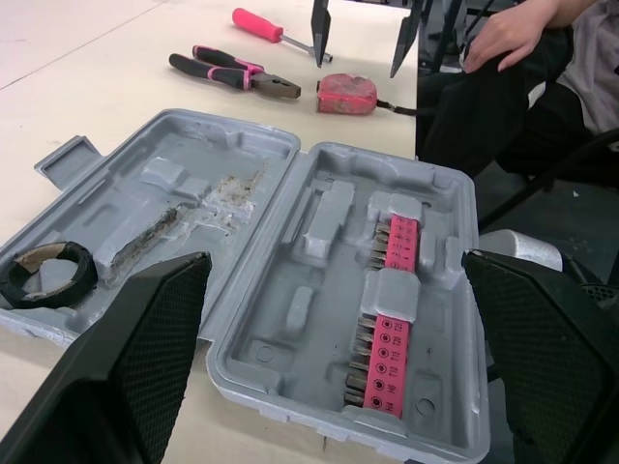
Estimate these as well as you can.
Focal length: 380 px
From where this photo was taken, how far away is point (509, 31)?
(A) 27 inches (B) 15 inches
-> (A) 27 inches
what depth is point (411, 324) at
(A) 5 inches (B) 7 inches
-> (B) 7 inches
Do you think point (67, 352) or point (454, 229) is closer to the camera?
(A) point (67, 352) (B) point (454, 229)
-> (A) point (67, 352)
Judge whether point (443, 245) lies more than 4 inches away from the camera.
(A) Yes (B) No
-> (A) Yes
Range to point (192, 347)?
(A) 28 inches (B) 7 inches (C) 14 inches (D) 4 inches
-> (D) 4 inches
